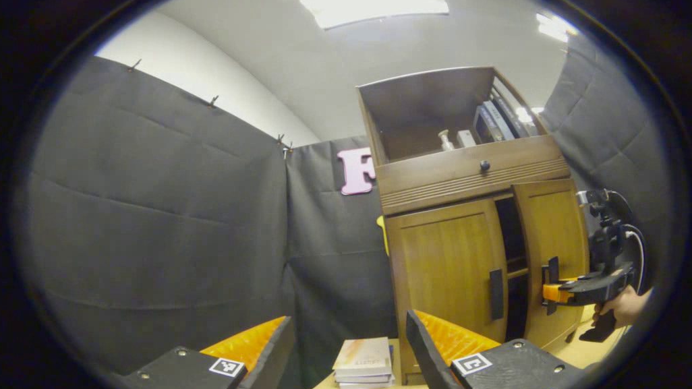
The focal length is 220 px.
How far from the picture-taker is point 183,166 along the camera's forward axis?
26.97 inches

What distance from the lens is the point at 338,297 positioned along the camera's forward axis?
1.049 m

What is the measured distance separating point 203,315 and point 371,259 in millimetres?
861

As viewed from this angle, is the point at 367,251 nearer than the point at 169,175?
No

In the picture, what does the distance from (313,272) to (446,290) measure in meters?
0.818

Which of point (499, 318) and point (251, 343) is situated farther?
point (499, 318)

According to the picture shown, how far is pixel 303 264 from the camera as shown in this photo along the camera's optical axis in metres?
1.133

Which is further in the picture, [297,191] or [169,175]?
[297,191]

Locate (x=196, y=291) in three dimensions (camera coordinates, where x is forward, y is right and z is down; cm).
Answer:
(55.8, -53.6, 37.9)

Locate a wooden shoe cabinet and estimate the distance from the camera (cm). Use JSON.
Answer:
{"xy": [465, 173], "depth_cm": 51.4}

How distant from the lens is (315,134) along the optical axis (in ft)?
10.208

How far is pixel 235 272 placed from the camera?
76.9 centimetres

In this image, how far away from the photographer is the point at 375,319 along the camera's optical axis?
3.207ft

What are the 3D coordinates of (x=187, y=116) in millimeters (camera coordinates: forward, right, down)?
(726, -717, -424)

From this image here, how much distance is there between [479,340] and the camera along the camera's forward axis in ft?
0.257

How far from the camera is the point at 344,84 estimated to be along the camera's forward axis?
2.234 m

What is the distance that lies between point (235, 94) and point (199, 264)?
1.680 m

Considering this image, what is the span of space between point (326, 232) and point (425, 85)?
99.5 cm
